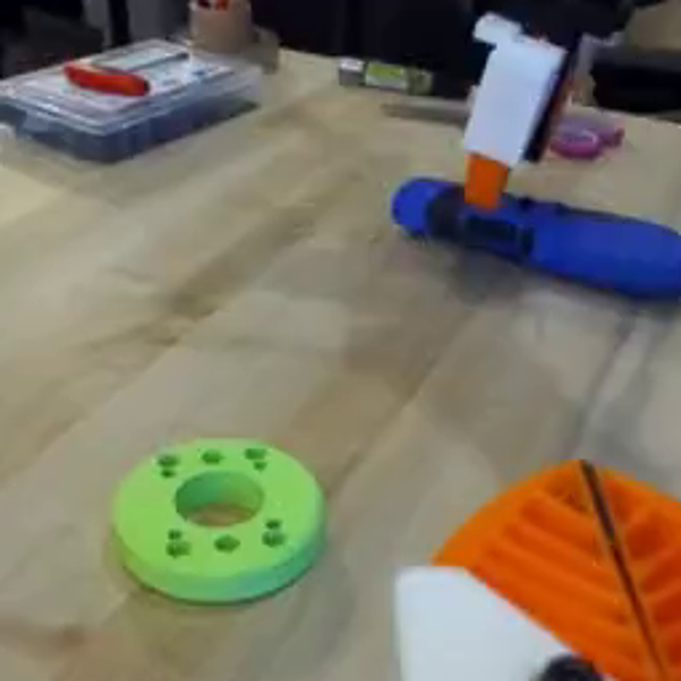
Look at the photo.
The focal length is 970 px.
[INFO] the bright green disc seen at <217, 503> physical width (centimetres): 8.7
